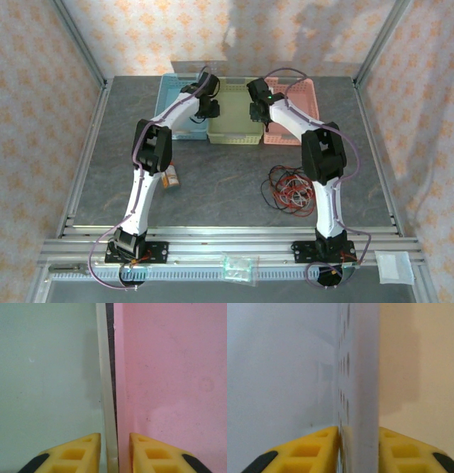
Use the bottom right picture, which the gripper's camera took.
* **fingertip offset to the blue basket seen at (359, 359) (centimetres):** right by 0.0, up by 5.4, back by 2.0
